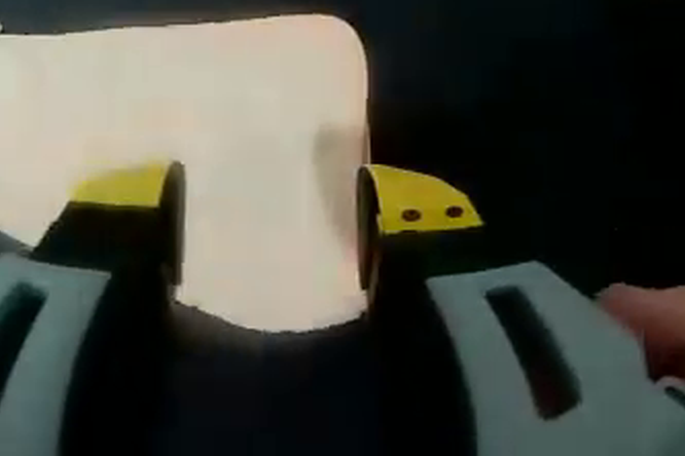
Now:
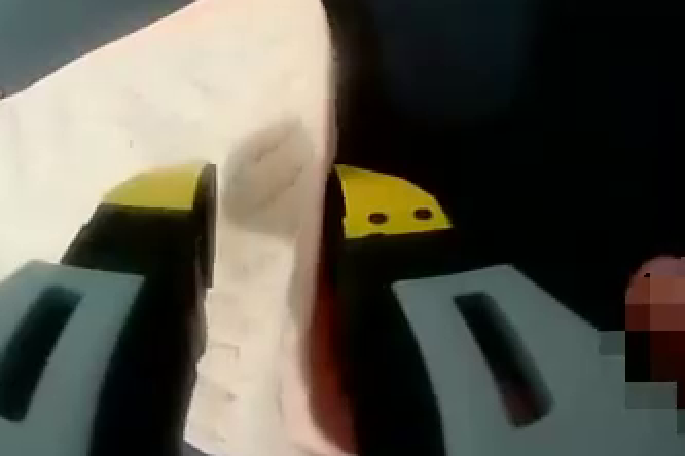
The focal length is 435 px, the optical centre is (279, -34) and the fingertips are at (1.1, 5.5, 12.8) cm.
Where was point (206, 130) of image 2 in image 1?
[298, 72]
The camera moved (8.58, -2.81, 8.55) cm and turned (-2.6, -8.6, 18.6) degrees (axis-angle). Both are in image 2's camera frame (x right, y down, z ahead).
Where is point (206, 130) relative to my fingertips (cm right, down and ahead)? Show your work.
Match in image 1: (298, 72)
Lens distortion: small
With the camera's turn undone = (298, 72) rotated by (2.6, 8.6, -18.6) degrees = (393, 32)
Disparity in x = 393 − 206 = 187 px
Pixels from centre = 393 − 279 = 114 px
Depth = (focal length × move right − pixels from centre × move ahead) ÷ disparity = (435 × 8.58 − 114 × 8.55) ÷ 187 = (3732.3 − 974.7) ÷ 187 = 2757.6 ÷ 187 = 14.7 cm
Right of the camera ≈ -2.7 cm
Down from the camera ≈ 5.9 cm
From the fingertips = (right, down, depth) − fingertips = (-2.7, 5.9, 14.7) − (1.1, 5.5, 12.8) = (-3.8, 0.4, 1.9) cm
Between the fingers? no
